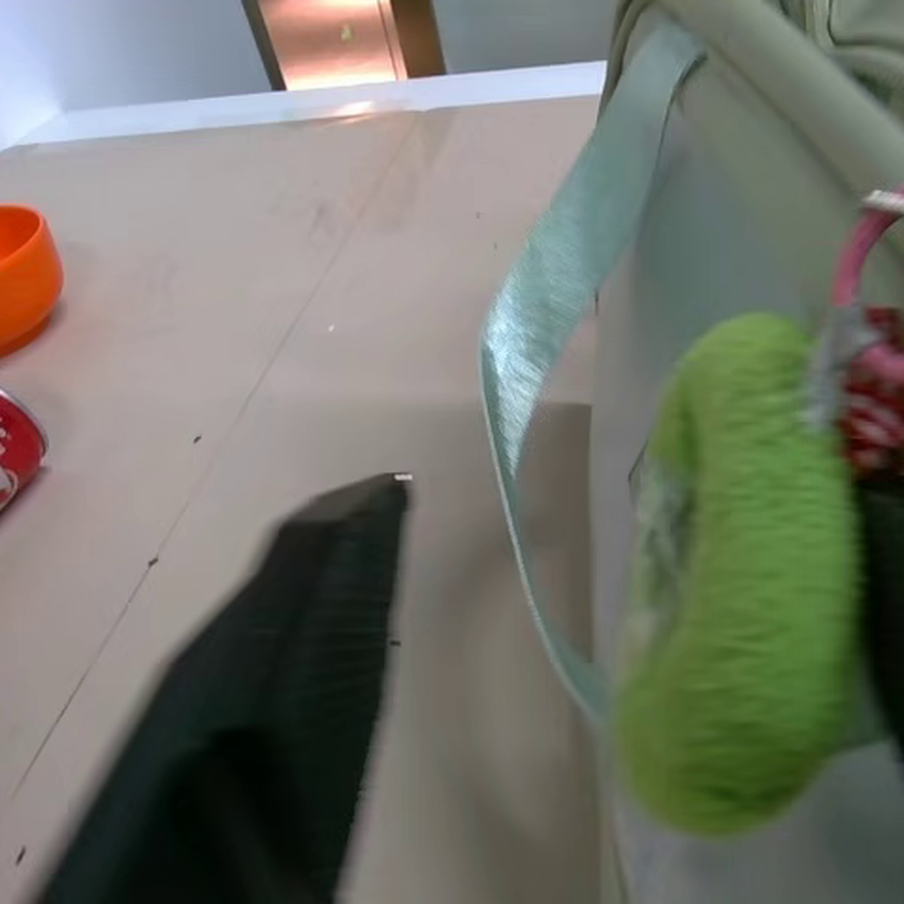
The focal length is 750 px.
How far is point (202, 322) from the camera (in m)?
0.406
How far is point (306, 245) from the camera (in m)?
0.458
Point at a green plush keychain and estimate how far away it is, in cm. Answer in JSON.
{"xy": [741, 658], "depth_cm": 7.1}
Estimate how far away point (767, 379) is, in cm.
8.0
